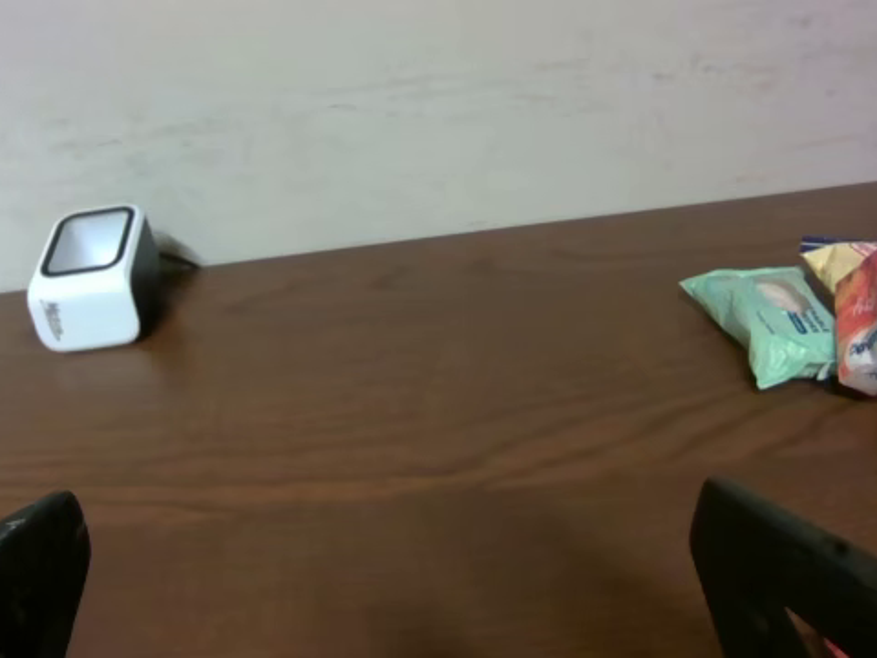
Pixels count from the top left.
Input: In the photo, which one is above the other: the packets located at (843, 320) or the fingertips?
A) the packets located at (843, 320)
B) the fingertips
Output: A) the packets located at (843, 320)
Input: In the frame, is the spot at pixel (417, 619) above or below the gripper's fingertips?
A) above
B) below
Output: B) below
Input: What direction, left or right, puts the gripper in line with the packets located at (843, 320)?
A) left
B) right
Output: B) right
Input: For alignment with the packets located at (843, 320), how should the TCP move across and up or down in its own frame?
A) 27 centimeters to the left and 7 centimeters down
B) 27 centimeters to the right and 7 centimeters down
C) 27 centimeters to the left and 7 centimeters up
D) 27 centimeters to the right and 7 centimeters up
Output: B) 27 centimeters to the right and 7 centimeters down
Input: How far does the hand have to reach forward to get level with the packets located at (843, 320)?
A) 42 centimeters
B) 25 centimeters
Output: B) 25 centimeters
